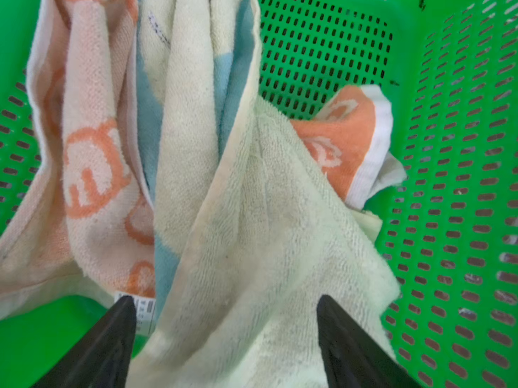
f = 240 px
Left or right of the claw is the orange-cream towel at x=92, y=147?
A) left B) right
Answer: A
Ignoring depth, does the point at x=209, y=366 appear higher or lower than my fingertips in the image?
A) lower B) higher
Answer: A
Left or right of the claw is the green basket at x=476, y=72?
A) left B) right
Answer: B
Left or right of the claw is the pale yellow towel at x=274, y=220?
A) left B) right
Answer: B
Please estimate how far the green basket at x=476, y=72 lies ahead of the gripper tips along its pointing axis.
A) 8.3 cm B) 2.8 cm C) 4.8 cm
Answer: A
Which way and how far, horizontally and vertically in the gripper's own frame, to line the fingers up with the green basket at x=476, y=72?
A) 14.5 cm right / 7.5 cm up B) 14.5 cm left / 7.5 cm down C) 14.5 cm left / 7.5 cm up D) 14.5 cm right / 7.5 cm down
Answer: A
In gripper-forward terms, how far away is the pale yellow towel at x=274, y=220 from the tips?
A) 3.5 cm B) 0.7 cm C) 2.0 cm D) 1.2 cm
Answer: A
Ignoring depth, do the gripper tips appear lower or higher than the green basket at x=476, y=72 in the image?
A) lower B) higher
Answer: A
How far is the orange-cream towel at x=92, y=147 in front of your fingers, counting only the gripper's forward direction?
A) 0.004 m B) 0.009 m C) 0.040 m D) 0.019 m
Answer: C
